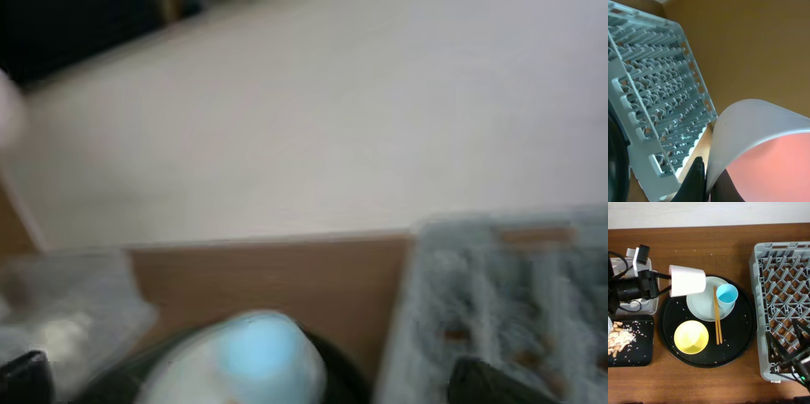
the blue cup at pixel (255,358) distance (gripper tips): 260mm
